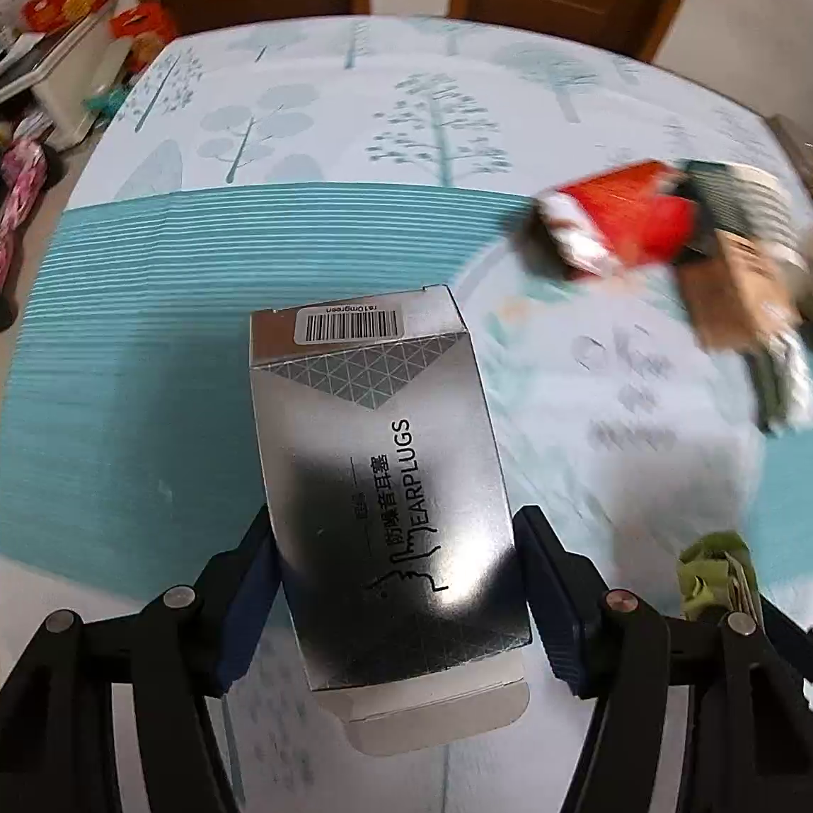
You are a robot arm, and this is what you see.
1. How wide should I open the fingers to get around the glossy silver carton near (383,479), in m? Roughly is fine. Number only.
0.06
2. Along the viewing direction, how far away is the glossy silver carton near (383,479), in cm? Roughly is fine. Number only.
10
